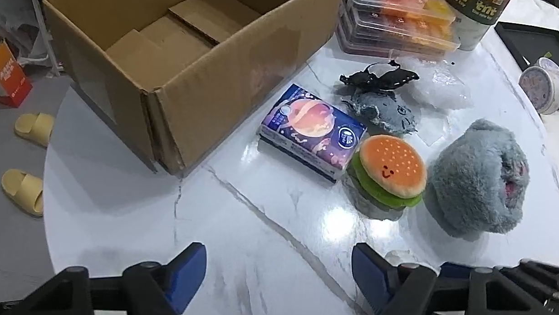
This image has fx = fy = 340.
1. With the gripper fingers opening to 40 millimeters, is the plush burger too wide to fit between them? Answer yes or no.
Yes.
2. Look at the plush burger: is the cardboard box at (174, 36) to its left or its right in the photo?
left
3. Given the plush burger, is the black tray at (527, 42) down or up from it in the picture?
up
